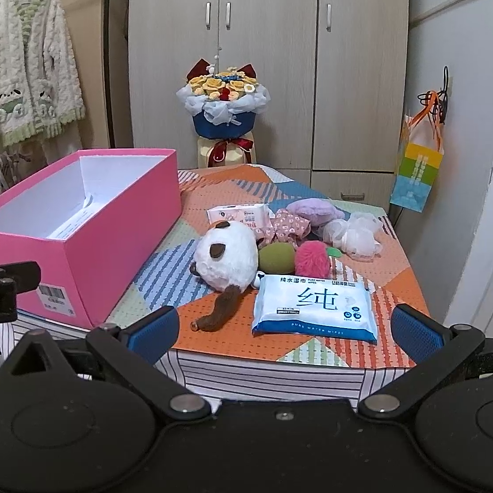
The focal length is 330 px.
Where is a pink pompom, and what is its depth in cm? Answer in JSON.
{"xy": [313, 260], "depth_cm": 36.3}
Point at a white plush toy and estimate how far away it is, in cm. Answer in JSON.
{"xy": [229, 255], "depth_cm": 34.7}
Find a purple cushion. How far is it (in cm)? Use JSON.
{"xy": [315, 209], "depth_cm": 43.1}
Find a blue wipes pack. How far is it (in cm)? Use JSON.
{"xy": [315, 306], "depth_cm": 32.1}
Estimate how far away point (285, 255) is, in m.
0.39
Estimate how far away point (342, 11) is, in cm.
98.4
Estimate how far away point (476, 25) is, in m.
0.59
